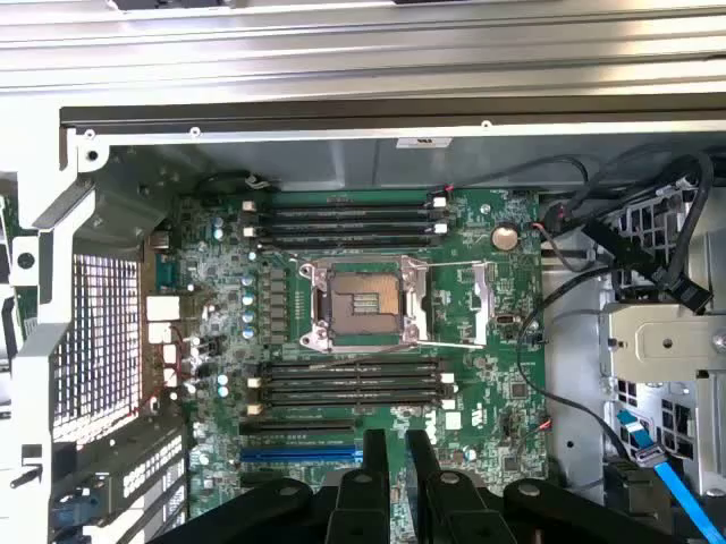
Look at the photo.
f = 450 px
How far is the spot at (252, 58) to the spot at (499, 457)?
[a] 215 mm
[b] 394 mm
[b] 394 mm
Is the spot at (660, 81) nearer the camera than the spot at (526, 512), or is it the reverse?
[a] the spot at (660, 81)
[b] the spot at (526, 512)
[b] the spot at (526, 512)
Depth of the spot at (433, 171) from the viewer?
[a] 169 mm
[b] 574 mm
[c] 1058 mm
[d] 311 mm
[d] 311 mm
Taking depth into account, what's the distance between the spot at (433, 171) and the spot at (271, 49)?
[a] 195 mm
[b] 416 mm
[a] 195 mm
